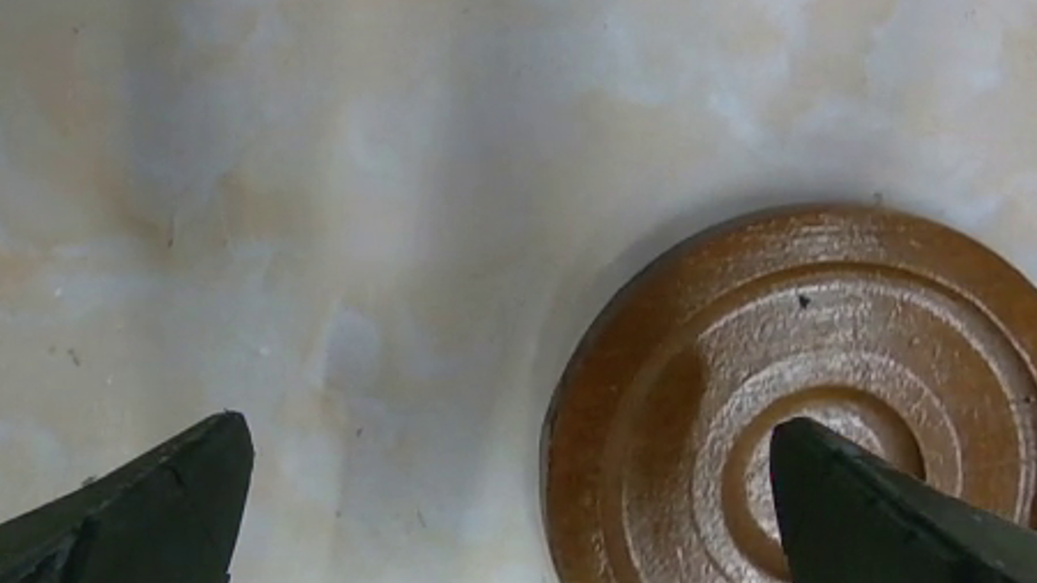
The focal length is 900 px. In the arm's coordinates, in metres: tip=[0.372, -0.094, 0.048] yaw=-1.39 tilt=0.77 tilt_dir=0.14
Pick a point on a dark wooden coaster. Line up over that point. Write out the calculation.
Dark wooden coaster: pixel (865, 319)
Going straight down, the gripper lands at: (507, 407)
Gap right in the picture ≈ 0.068 m
Gap up in the picture ≈ 0.018 m
Picture right, in the arm's axes = (cos(yaw), sin(yaw)) = (cos(-1.39), sin(-1.39)) = (0.180, -0.984)
Picture up, in the arm's axes = (-sin(yaw), cos(yaw)) = (0.984, 0.180)
Move = gap right · picture right + gap up · picture up = 0.068 · (0.180, -0.984) + 0.018 · (0.984, 0.180) = (0.030, -0.064) m
New position = tip + move = (0.372, -0.094) + (0.030, -0.064) = (0.402, -0.158) m
Distance to move = √(0.030² + (-0.064)²) = 0.071 m
Lined up already (within 0.02 m)? 0.071 ≥ 0.02, so no
